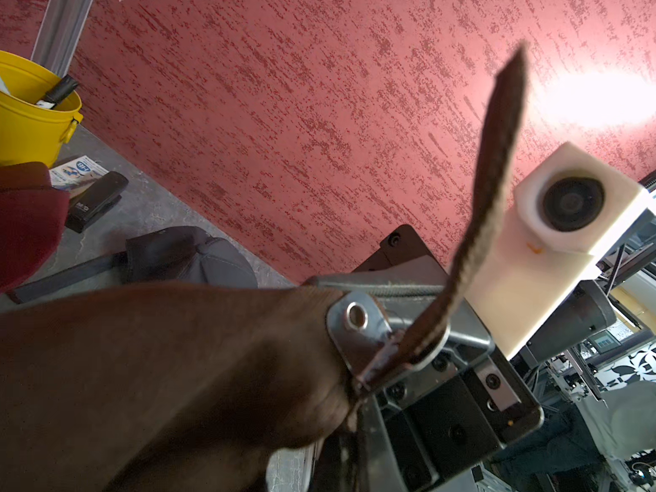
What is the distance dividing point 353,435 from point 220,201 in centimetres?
67.2

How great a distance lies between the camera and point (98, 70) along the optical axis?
580 millimetres

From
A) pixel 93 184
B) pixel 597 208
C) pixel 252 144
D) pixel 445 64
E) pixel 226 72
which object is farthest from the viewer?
pixel 252 144

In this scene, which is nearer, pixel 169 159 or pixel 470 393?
pixel 470 393

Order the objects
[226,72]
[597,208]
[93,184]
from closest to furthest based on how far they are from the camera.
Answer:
1. [597,208]
2. [93,184]
3. [226,72]

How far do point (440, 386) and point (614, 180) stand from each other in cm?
9.7

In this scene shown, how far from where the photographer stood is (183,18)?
1.713ft

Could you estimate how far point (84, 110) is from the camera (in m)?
0.619

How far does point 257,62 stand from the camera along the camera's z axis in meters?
0.541

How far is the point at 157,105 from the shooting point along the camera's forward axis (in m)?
0.598

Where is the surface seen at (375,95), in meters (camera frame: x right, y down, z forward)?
(0.094, -0.273, 0.543)

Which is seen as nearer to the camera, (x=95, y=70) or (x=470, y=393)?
(x=470, y=393)

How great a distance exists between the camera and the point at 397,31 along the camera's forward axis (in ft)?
1.615

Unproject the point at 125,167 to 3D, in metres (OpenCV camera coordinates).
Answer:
(-0.376, -0.138, 0.574)

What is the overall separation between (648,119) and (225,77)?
840 millimetres

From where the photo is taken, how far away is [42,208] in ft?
1.037

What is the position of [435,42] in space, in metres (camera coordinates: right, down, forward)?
(0.195, -0.343, 0.492)

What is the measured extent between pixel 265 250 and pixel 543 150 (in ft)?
2.176

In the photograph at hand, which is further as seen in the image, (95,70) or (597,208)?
(95,70)

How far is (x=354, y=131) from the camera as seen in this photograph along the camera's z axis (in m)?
0.578

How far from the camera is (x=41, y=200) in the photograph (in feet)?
1.038

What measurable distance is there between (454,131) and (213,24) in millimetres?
484

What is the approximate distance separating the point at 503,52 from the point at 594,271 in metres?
0.551
